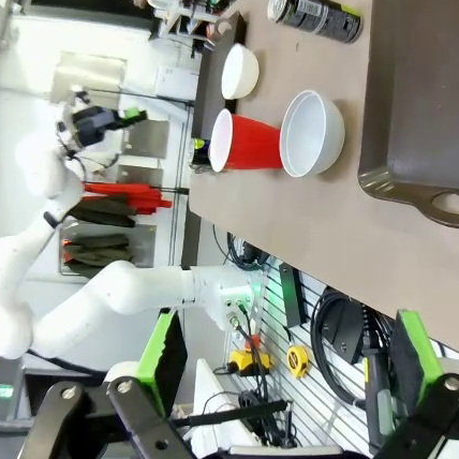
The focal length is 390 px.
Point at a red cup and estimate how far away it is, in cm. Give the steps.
Location: (252, 143)
Edge pixels: (243, 117), (246, 168)
Size in pixels = √((246 - 243)² + (168 - 117)²) = 51 px
Actual size ≈ 7.9 cm
Distance = focal length · actual size / size in pixels = 390 · 7.9 / 51 = 60.4 cm
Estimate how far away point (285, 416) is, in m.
0.737
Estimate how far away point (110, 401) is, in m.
0.089
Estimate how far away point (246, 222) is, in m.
0.753
